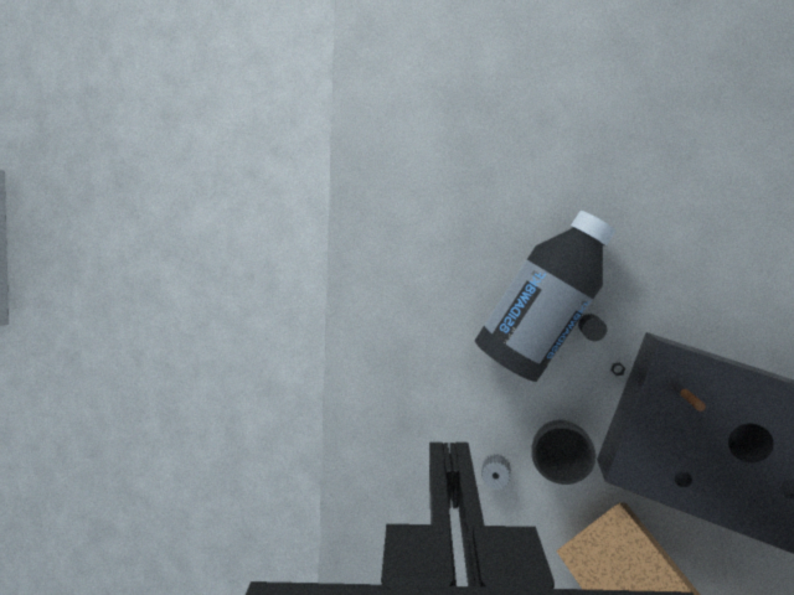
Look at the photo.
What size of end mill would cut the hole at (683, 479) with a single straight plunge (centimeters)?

1.2

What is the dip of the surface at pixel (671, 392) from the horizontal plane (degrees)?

0

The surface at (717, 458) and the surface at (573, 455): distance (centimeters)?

10.4

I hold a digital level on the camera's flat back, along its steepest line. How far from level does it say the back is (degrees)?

14

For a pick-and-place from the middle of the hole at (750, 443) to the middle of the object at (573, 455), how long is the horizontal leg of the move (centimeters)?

12.6

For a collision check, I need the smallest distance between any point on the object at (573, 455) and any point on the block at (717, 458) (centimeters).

0.8

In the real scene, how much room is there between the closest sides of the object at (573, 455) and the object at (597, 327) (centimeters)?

6.8

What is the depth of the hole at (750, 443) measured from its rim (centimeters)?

2.8

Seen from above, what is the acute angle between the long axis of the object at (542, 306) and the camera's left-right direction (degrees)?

59

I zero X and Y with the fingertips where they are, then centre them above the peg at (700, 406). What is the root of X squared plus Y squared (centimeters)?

14.1

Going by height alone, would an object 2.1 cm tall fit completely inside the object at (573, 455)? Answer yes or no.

Yes.

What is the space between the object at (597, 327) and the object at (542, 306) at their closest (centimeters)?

0.4

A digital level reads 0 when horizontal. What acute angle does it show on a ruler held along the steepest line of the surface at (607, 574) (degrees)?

31

